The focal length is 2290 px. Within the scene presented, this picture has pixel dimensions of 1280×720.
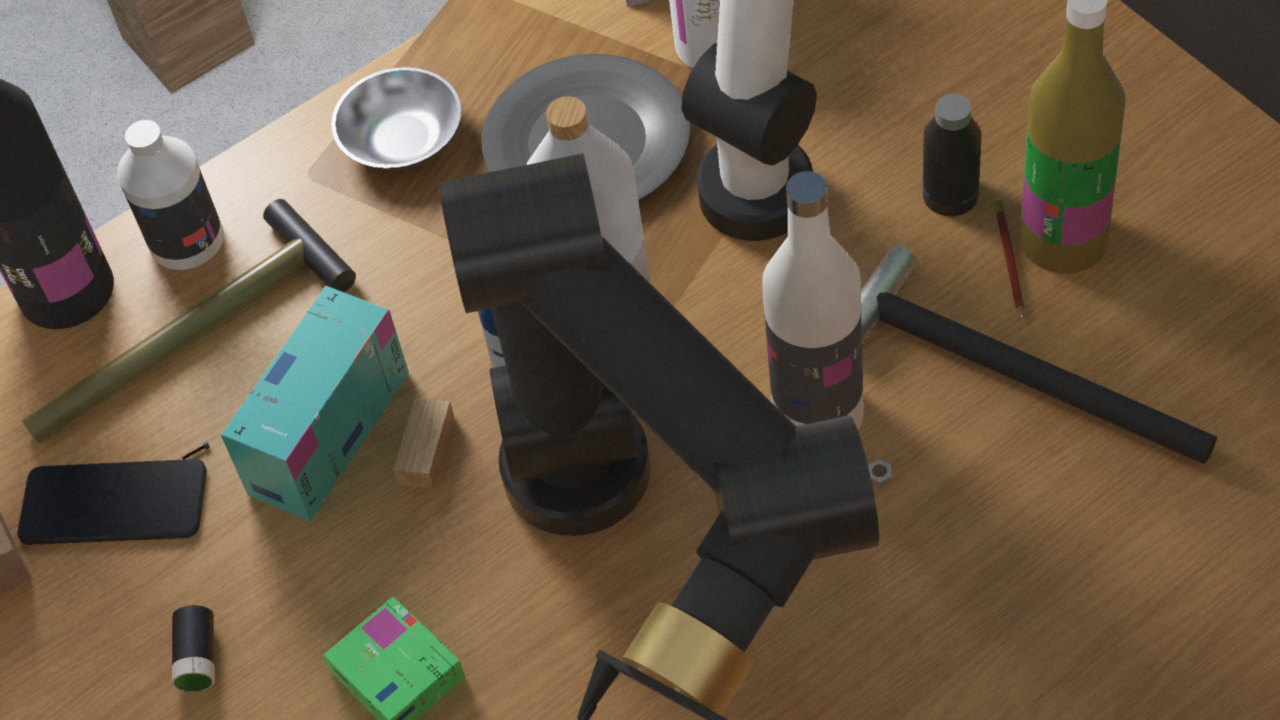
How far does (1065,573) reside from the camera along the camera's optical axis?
1.814m

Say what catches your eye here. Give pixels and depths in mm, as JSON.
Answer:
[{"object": "hammer", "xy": [201, 317], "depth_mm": 2008}, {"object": "nut", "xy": [880, 467], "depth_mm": 1879}]

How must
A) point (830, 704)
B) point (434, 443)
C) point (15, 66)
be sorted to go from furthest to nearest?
point (15, 66), point (434, 443), point (830, 704)

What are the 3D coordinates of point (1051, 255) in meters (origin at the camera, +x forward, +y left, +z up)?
(1.962, -0.352, 0.089)

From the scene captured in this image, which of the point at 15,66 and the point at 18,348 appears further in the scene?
the point at 15,66

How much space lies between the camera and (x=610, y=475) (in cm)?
186.3

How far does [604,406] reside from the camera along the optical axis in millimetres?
1785

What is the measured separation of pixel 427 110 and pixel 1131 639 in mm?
820

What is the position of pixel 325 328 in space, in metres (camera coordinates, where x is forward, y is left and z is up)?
(1.899, 0.260, 0.026)

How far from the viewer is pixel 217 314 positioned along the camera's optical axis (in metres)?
2.014

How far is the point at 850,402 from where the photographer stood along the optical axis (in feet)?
6.098

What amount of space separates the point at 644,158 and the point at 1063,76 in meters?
0.434

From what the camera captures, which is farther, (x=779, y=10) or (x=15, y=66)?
(x=15, y=66)

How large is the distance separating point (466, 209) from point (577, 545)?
1.352ft

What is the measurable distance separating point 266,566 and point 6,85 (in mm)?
445

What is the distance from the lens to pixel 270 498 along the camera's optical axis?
1.906m

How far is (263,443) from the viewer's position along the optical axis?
183.9 cm

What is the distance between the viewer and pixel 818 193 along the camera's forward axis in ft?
5.478
